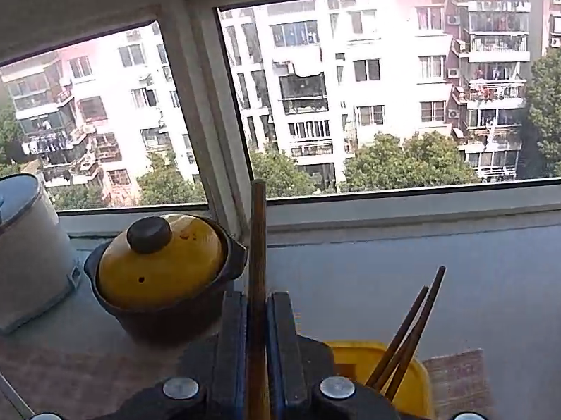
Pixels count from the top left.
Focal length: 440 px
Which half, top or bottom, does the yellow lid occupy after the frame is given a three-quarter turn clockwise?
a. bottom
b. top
a
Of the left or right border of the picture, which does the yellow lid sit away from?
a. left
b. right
b
